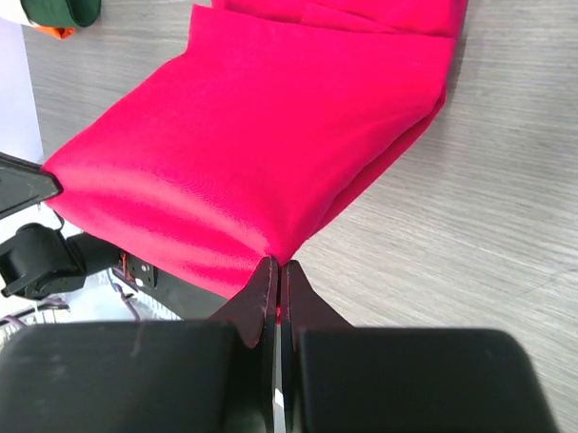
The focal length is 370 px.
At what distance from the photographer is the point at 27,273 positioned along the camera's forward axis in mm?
443

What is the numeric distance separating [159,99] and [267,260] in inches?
7.52

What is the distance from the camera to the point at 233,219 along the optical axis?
0.159 metres

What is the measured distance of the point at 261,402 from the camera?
63mm

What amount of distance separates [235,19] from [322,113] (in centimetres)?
12.1

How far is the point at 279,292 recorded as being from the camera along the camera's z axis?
0.344 feet

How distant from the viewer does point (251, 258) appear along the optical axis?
15.5 centimetres

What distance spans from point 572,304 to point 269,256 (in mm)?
204

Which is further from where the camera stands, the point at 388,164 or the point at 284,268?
the point at 388,164

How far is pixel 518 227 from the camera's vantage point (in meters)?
0.231

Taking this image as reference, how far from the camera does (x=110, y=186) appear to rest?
220 millimetres

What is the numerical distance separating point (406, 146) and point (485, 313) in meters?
0.131

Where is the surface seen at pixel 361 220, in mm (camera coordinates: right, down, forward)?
(58, 3, 299)

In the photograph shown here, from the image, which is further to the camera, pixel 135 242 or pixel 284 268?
pixel 135 242

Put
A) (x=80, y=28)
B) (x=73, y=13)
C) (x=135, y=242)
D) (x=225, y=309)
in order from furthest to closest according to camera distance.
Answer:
(x=80, y=28) → (x=73, y=13) → (x=135, y=242) → (x=225, y=309)

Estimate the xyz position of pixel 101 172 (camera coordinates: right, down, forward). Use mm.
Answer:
(-113, -26, 223)

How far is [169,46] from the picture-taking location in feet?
1.248
